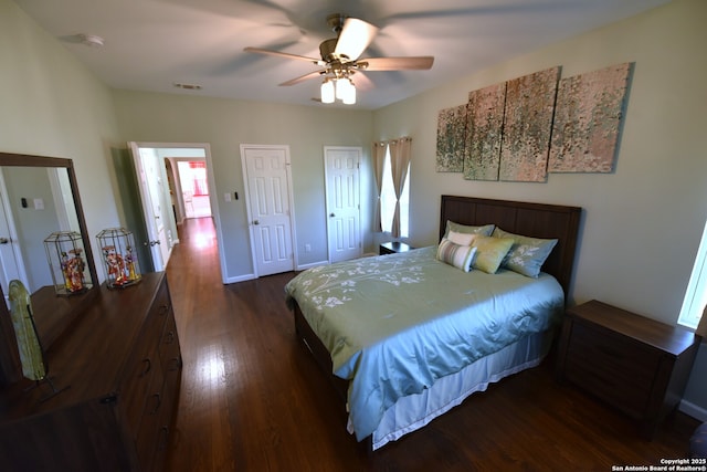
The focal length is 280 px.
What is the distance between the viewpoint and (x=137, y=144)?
10.8 feet

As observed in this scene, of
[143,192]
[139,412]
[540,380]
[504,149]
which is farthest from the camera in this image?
[143,192]

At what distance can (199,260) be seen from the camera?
5.35m

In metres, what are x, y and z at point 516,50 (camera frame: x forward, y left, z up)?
(2.41, -1.42, 1.62)

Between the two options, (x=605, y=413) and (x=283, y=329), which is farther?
(x=283, y=329)

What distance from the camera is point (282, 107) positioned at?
4059 mm

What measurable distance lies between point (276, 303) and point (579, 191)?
333cm

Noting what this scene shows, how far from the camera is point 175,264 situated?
514 cm

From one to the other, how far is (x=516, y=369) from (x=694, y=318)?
1141 mm

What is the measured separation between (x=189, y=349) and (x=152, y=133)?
8.81ft

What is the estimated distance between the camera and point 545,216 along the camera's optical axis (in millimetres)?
2463

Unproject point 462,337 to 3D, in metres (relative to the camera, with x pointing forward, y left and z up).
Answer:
(1.78, -0.70, -0.66)

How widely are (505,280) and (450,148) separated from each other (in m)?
1.75

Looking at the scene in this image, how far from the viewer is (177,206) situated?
8.88 metres

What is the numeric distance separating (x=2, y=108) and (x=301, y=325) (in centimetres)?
231

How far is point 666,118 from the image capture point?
1.78 meters

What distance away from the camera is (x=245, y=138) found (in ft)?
12.9

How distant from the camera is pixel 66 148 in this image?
2.01m

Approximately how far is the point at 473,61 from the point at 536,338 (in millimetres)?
2565

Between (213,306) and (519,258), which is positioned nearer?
(519,258)

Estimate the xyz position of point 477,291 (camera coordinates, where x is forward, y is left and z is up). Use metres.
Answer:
(2.08, -0.94, -0.42)

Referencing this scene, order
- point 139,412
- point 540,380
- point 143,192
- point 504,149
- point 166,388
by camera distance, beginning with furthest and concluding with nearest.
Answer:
point 143,192 > point 504,149 > point 540,380 > point 166,388 > point 139,412

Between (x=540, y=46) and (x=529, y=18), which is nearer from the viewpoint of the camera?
(x=529, y=18)
